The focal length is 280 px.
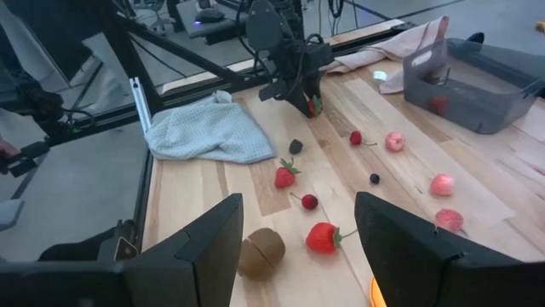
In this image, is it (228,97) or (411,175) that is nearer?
(411,175)

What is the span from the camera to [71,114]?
27.79 inches

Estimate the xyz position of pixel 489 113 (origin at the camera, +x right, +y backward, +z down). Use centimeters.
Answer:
(33.7, -42.9, -6.6)

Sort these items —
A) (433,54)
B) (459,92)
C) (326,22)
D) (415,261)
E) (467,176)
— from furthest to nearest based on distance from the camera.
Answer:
(326,22)
(433,54)
(459,92)
(467,176)
(415,261)

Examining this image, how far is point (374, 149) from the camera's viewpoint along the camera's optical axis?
1.548ft

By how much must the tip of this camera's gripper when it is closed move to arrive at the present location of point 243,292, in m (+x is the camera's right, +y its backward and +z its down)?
(-0.047, -0.225, 0.146)

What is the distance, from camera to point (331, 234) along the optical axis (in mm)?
333

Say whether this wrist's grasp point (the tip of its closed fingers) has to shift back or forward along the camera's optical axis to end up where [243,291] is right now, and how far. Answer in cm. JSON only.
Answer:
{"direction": "forward", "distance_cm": 22.6}

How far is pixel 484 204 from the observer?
360 millimetres

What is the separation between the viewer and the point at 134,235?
422 mm

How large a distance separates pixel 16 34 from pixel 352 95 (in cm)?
413.1

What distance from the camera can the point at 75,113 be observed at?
28.23 inches

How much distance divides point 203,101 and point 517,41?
285.3 cm

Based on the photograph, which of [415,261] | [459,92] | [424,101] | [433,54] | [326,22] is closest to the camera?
[415,261]

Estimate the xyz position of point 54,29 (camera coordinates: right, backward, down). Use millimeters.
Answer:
(-2579, -3221, -1483)

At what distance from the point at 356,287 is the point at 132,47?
2.034ft

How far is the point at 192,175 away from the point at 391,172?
1.116 feet

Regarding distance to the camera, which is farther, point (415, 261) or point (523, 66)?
point (523, 66)

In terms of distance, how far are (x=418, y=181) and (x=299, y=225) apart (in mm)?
189

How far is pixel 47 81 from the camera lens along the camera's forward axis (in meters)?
3.454

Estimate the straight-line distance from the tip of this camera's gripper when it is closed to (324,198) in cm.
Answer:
31.7

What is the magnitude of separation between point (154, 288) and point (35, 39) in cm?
428.1

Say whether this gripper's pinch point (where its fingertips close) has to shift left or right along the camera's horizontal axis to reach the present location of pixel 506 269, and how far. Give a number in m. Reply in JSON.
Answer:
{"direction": "right", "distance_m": 0.027}

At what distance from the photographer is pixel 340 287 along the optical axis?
0.318m

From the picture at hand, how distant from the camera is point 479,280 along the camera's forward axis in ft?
0.161

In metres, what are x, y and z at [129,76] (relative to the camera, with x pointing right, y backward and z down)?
(-0.329, -0.626, -0.181)

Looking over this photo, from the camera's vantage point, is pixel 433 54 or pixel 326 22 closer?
pixel 433 54
